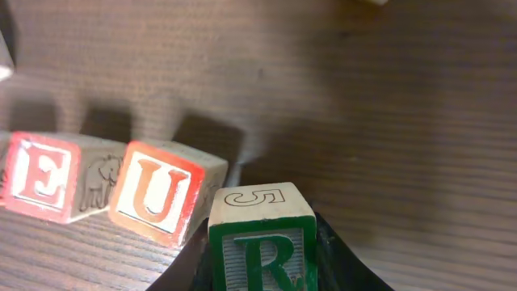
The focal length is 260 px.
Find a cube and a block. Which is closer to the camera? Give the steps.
Cube: pixel (63, 165), depth ≈ 9.6 cm
Block: pixel (262, 218), depth ≈ 7.2 cm
Depths: 7.2 < 9.6
Answer: block
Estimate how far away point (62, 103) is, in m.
0.131
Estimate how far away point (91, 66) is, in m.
0.129
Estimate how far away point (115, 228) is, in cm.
12.5
